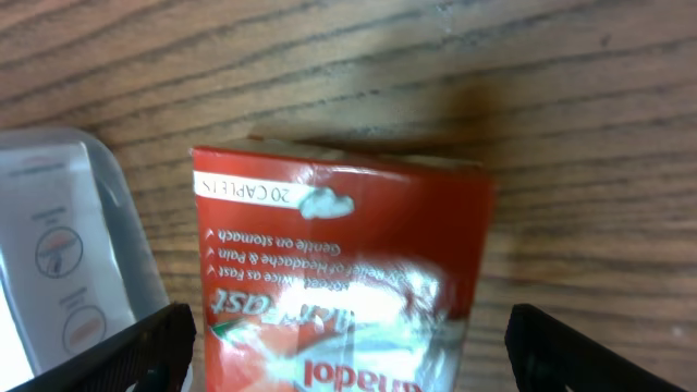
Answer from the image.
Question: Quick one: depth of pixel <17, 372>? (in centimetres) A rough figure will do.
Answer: I'd estimate 9 centimetres.

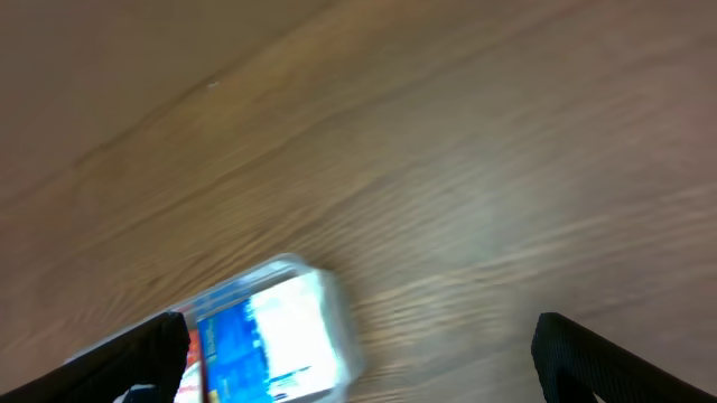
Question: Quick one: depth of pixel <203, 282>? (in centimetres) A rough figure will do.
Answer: I'd estimate 47 centimetres.

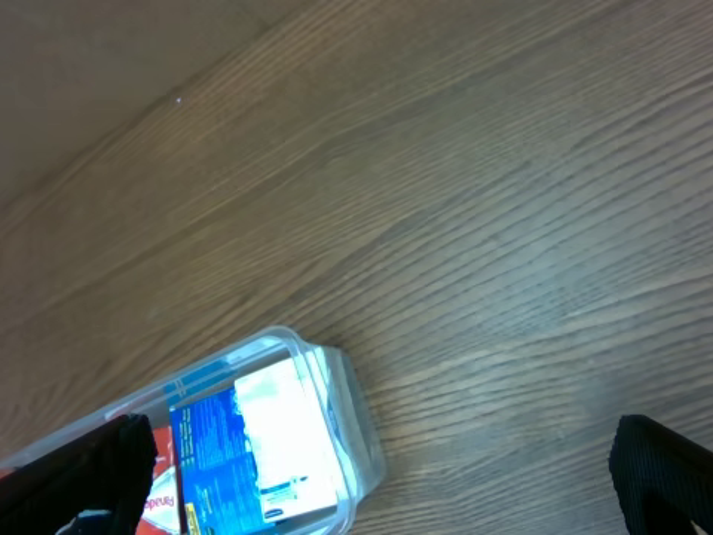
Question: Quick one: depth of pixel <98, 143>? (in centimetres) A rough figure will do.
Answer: I'd estimate 57 centimetres.

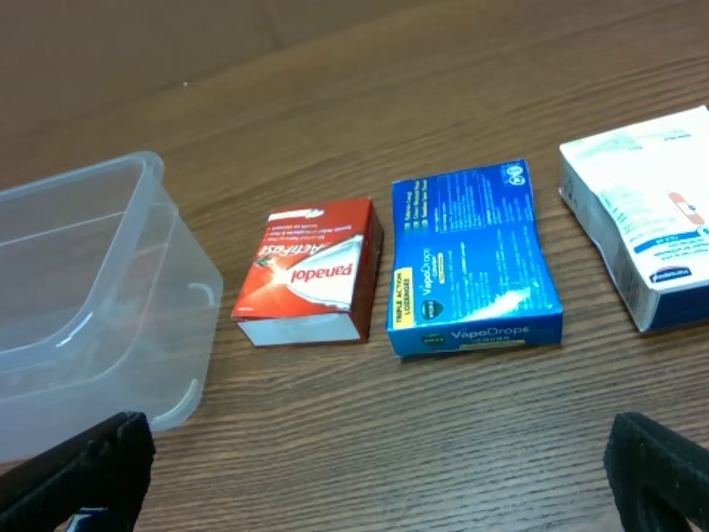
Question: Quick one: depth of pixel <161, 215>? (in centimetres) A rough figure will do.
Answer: I'd estimate 27 centimetres.

